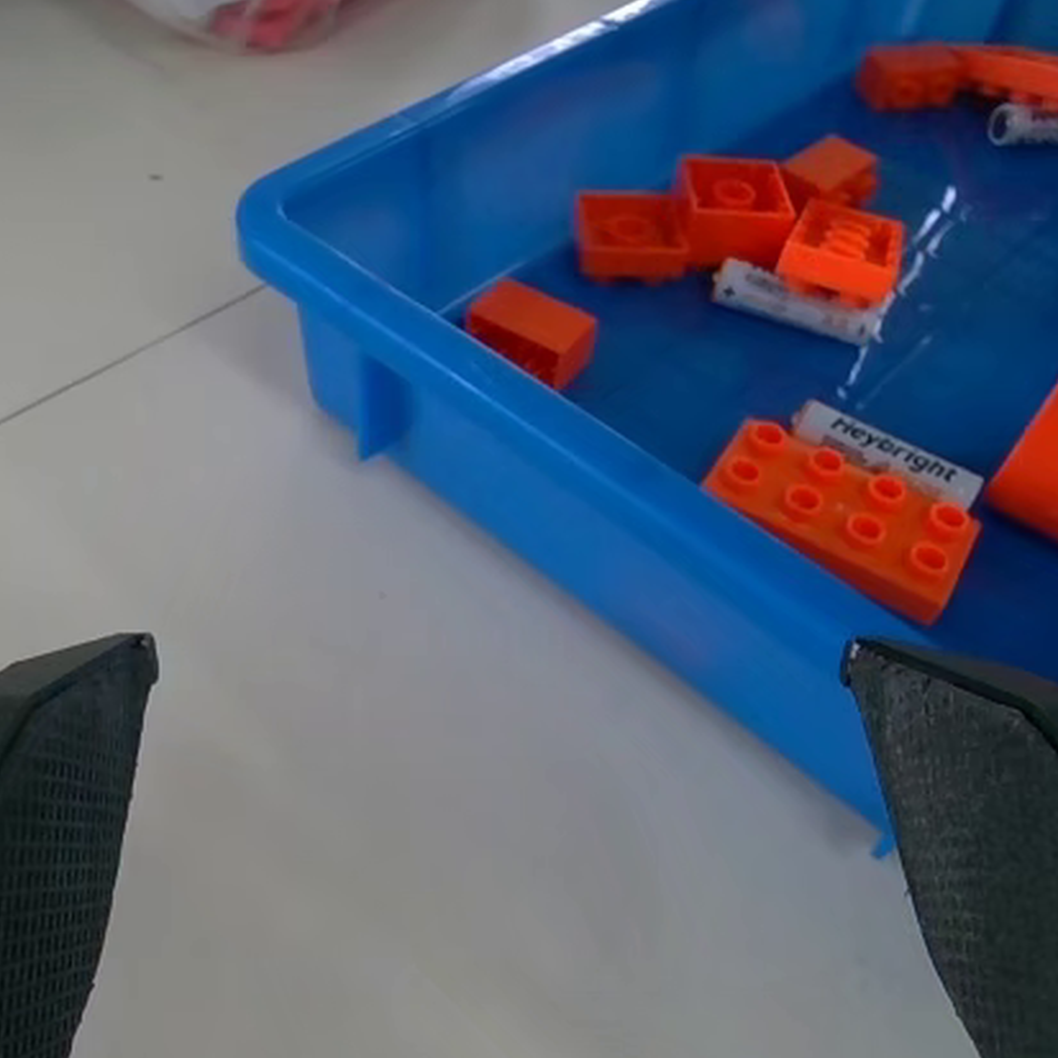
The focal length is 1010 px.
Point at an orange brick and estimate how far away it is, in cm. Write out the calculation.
Pixel: (897, 539)
Edge pixels: (723, 456), (959, 574)
Apparent size = √((959 - 723)² + (574 - 456)²) = 264 px
Physical size ≈ 5.8 cm
Distance from the camera = focal length · physical size / apparent size = 1010 · 5.8 / 264 = 22.2 cm
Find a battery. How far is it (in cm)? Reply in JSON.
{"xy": [1015, 126], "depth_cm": 34.0}
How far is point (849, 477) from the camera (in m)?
0.241
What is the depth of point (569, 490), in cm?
19.1
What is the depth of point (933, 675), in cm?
8.4
